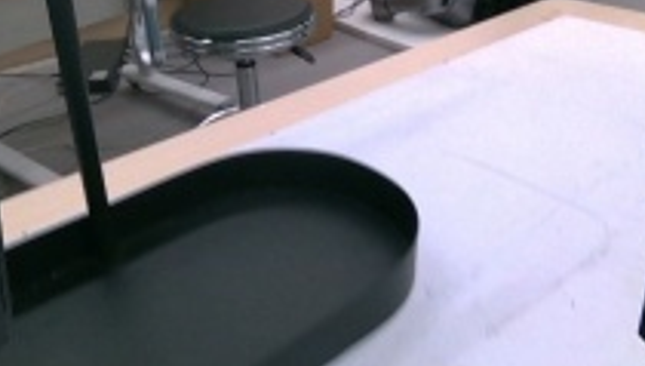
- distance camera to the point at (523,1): 1.584 meters
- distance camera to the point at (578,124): 0.518 meters
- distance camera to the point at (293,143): 0.503 meters
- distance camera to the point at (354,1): 2.991 meters
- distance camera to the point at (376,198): 0.410 meters
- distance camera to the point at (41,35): 1.943 meters
